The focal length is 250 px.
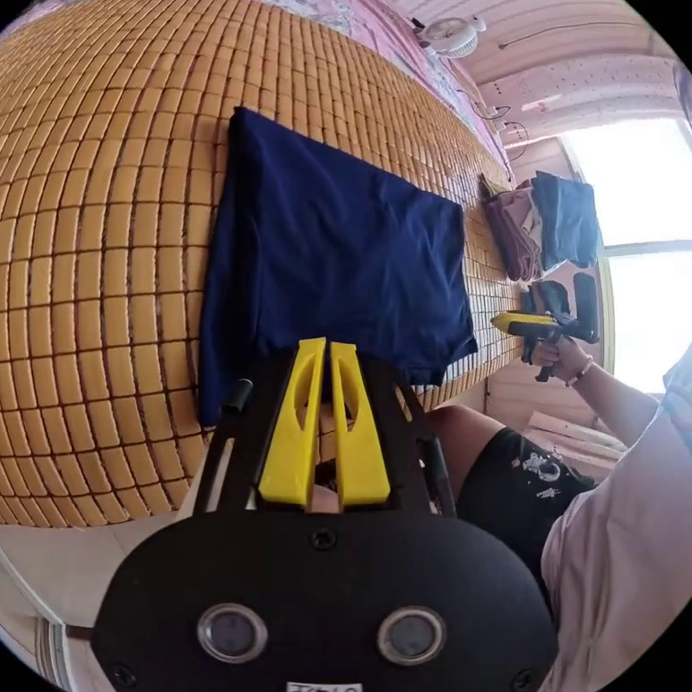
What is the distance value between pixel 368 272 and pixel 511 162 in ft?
6.07

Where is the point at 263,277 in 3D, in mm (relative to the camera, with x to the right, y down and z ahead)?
(-72, -60, 209)

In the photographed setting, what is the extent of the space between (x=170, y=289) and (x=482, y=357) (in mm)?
562

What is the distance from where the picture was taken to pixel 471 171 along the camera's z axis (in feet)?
1.81

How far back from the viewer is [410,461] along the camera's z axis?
6.9cm

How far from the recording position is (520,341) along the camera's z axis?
726 millimetres

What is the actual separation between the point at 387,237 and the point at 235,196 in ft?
0.65

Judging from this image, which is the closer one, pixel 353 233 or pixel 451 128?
pixel 353 233

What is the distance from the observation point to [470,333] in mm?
434

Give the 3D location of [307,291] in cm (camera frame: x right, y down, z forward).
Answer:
(-3.7, -5.2, 23.8)

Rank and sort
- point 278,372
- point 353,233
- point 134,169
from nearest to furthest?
point 278,372
point 134,169
point 353,233

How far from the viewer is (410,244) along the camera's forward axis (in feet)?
1.12

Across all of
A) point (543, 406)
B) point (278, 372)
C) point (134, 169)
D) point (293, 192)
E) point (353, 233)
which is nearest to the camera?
point (278, 372)

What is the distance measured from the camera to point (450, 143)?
487 mm

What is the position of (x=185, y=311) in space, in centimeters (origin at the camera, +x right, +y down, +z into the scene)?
(-12.4, -2.6, 17.1)

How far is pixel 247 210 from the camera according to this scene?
18.8cm

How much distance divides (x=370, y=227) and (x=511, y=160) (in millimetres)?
1813

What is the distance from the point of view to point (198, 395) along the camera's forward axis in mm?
176

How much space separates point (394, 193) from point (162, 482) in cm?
43.8

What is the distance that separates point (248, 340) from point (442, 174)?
51.4 centimetres

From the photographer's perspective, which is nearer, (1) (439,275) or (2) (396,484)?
(2) (396,484)

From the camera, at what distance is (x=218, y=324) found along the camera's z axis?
0.18 metres

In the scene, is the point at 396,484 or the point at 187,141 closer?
the point at 396,484
